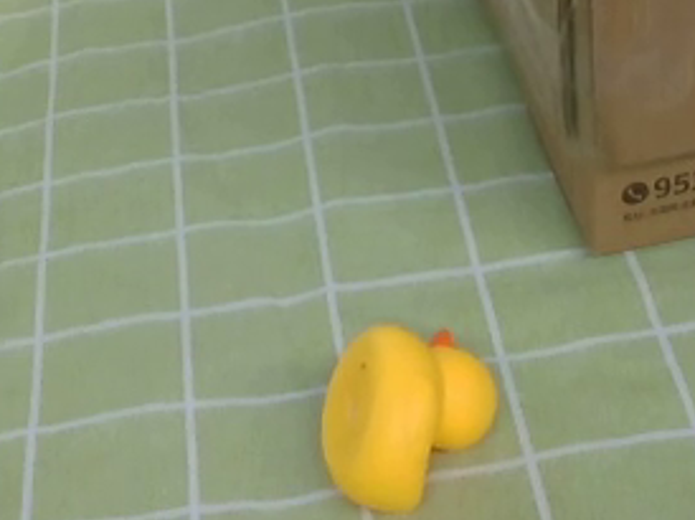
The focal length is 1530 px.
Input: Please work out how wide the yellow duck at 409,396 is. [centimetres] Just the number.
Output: 5.1
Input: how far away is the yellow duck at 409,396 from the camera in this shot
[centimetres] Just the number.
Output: 43.2
